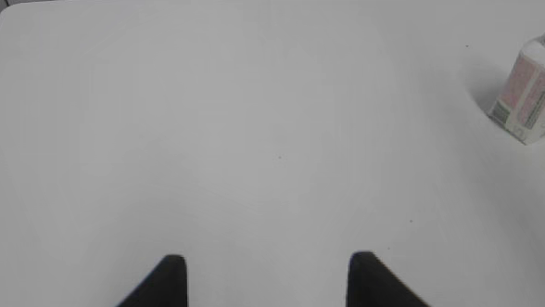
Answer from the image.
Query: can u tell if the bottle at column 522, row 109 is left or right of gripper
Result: Right.
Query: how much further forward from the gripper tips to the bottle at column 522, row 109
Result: Around 22.8 cm forward.
